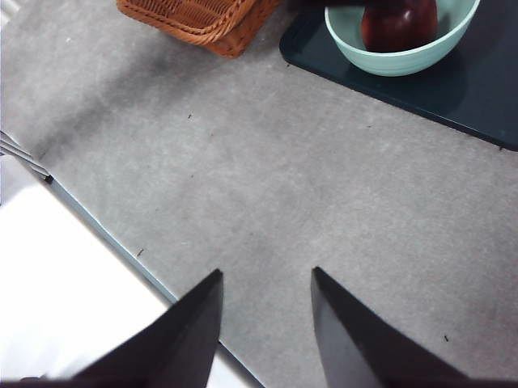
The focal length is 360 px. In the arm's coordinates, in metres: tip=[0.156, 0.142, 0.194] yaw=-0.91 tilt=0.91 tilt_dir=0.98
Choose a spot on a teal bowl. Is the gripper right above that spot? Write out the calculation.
Teal bowl: pixel (456, 14)
Where the gripper would land: (354, 335)
Error right in the picture ~ 0.116 m
Error up in the picture ~ 0.244 m
Picture right, in the arm's axes = (cos(yaw), sin(yaw)) = (cos(-0.91), sin(-0.91)) = (0.614, -0.790)
Picture up, in the arm's axes = (-sin(yaw), cos(yaw)) = (0.790, 0.614)
Move = error right * picture right + error up * picture up = 0.116 * (0.614, -0.790) + 0.244 * (0.790, 0.614) = (0.264, 0.058) m
Goal = tip + move = (0.156, 0.142) + (0.264, 0.058) = (0.420, 0.200) m
Length of the move = sqrt(0.264**2 + 0.058**2) = 0.270 m
Lined up (within 0.02 m)? 0.270 >= 0.02, so no
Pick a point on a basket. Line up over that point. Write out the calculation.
Basket: pixel (223, 26)
Where the gripper would land: (354, 335)
Error right in the picture ~ -0.084 m
Error up in the picture ~ 0.275 m
Picture right, in the arm's axes = (cos(yaw), sin(yaw)) = (cos(-0.91), sin(-0.91)) = (0.614, -0.790)
Picture up, in the arm's axes = (-sin(yaw), cos(yaw)) = (0.790, 0.614)
Move = error right * picture right + error up * picture up = -0.084 * (0.614, -0.790) + 0.275 * (0.790, 0.614) = (0.166, 0.235) m
Goal = tip + move = (0.156, 0.142) + (0.166, 0.235) = (0.322, 0.377) m
Length of the move = sqrt(0.166**2 + 0.235**2) = 0.288 m
Lined up before moving (within 0.02 m)? 0.288 >= 0.02, so no
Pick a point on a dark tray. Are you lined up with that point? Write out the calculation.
Dark tray: pixel (466, 92)
Where the gripper would land: (354, 335)
Error right in the picture ~ 0.113 m
Error up in the picture ~ 0.187 m
Picture right, in the arm's axes = (cos(yaw), sin(yaw)) = (cos(-0.91), sin(-0.91)) = (0.614, -0.790)
Picture up, in the arm's axes = (-sin(yaw), cos(yaw)) = (0.790, 0.614)
Move = error right * picture right + error up * picture up = 0.113 * (0.614, -0.790) + 0.187 * (0.790, 0.614) = (0.217, 0.026) m
Goal = tip + move = (0.156, 0.142) + (0.217, 0.026) = (0.373, 0.168) m
Length of the move = sqrt(0.217**2 + 0.026**2) = 0.219 m
Lined up (within 0.02 m)? 0.219 >= 0.02, so no
